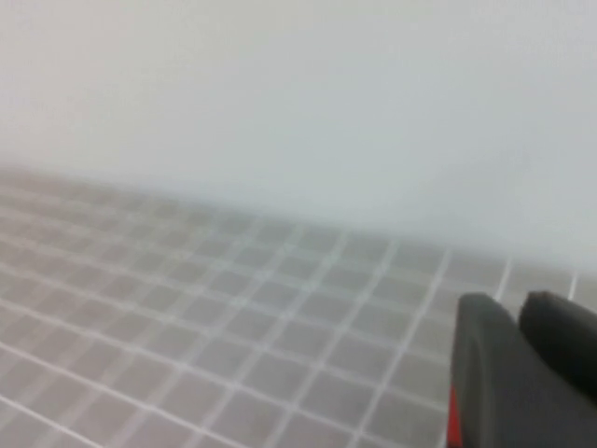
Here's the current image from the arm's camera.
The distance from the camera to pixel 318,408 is 12.3 in.
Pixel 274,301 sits 15.6 in from the camera.
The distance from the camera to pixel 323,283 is 15.9 in.
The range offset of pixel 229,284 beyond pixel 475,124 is 2.2 in.
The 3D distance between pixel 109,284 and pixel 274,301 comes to 5.6 in.
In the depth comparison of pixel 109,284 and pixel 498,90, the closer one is pixel 498,90.
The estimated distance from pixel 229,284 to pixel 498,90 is 8.9 in.
